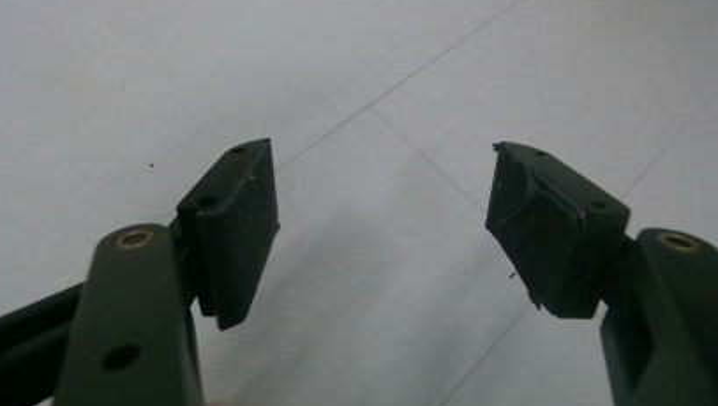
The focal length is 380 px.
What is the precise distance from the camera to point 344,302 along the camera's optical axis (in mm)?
121

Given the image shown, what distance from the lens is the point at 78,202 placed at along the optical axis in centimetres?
13.0

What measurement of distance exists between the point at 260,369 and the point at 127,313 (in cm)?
6.4

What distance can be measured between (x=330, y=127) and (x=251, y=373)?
90mm

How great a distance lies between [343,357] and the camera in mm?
114

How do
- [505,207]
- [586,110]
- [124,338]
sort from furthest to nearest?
[586,110] > [505,207] > [124,338]

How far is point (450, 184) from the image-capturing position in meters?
0.141

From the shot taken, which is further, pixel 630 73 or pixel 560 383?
pixel 630 73

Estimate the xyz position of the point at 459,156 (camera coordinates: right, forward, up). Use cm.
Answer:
(3.8, 14.7, 1.8)

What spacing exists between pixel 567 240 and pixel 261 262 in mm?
69

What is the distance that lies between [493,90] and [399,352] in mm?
112

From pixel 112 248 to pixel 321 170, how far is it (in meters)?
0.080

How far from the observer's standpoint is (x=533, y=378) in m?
0.115

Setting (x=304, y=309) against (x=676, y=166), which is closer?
(x=304, y=309)

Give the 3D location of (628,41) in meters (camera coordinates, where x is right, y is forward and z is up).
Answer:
(0.127, 0.179, 0.076)

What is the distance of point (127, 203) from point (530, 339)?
0.461 feet

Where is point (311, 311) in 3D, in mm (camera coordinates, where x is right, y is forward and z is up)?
(-15, 119, -34)

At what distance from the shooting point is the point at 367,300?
12.2cm

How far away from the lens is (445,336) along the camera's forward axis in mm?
119

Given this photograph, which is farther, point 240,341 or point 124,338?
point 240,341

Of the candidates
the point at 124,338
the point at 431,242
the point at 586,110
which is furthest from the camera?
the point at 586,110

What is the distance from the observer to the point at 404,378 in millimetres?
113

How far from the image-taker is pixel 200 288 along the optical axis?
3.06 inches
